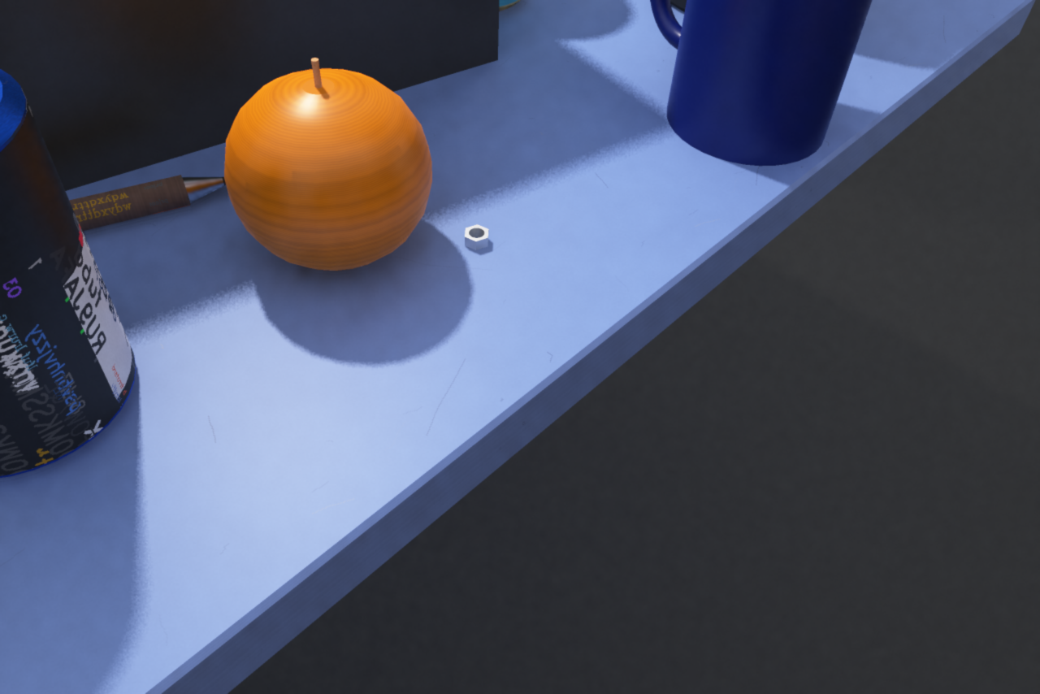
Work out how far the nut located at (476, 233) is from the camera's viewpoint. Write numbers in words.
three hundred sixty millimetres
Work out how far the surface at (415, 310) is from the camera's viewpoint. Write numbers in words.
three hundred thirty millimetres
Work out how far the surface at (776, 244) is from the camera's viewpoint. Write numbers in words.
one thousand three hundred seventy-six millimetres
